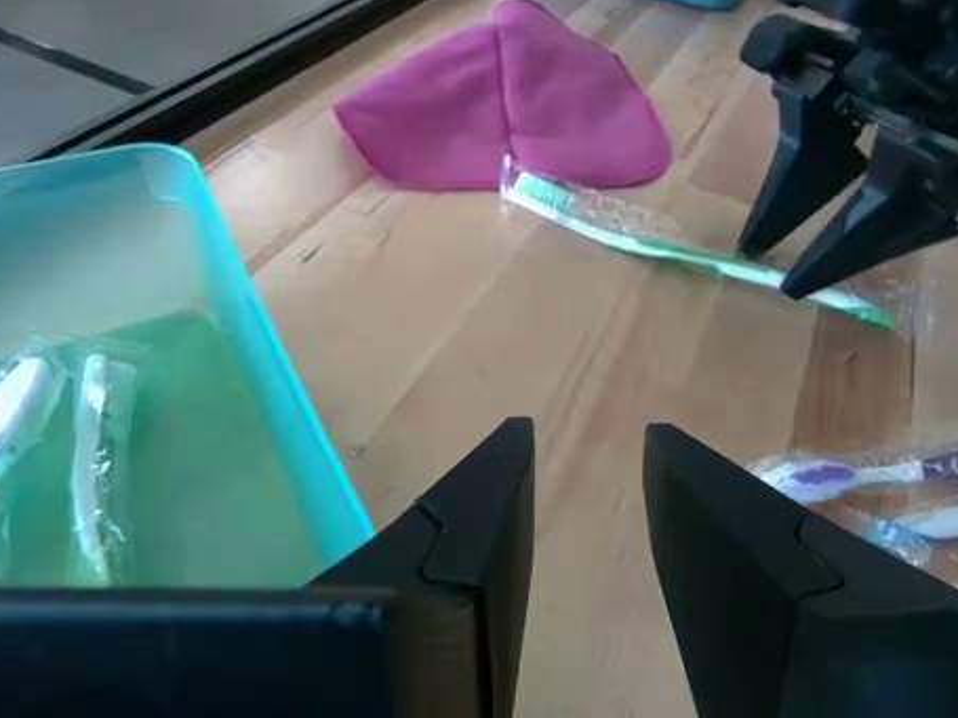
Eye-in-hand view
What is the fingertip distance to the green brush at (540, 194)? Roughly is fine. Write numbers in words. twenty-six centimetres
